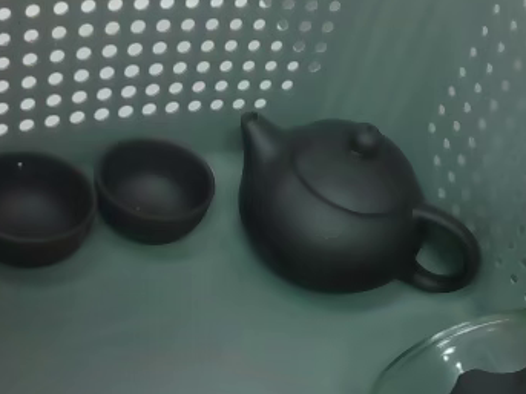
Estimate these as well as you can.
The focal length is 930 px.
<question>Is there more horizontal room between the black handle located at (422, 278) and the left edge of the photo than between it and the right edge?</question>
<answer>yes</answer>
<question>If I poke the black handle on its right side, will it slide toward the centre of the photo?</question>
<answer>yes</answer>
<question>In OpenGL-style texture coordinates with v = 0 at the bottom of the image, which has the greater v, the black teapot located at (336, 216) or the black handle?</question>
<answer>the black teapot</answer>
